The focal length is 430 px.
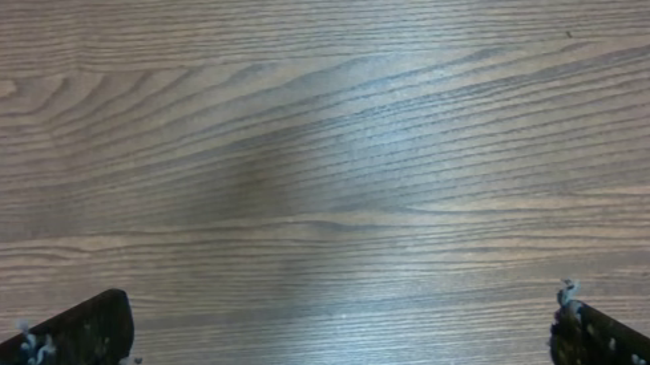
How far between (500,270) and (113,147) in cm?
32.1

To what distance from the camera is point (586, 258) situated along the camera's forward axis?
1.130ft

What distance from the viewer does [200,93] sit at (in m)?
0.336

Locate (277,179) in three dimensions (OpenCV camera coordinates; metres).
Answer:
(-0.037, -0.002, 0.341)

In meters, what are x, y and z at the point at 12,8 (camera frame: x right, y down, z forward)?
(-0.235, -0.132, 0.331)

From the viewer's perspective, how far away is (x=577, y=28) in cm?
32.7

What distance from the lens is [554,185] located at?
1.112 ft

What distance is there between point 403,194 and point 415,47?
0.116 m

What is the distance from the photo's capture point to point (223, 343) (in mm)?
354

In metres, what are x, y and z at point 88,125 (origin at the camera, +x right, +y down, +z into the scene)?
(-0.181, -0.044, 0.339)

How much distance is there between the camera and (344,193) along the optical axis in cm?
34.2

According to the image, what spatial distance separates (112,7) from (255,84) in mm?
123

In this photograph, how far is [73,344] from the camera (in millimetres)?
79

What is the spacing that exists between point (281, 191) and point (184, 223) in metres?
0.080

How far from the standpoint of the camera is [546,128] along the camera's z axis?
1.097ft

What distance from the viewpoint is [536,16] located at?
0.327m

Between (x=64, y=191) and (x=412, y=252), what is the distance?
27.6 cm

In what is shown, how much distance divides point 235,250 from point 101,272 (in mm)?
106
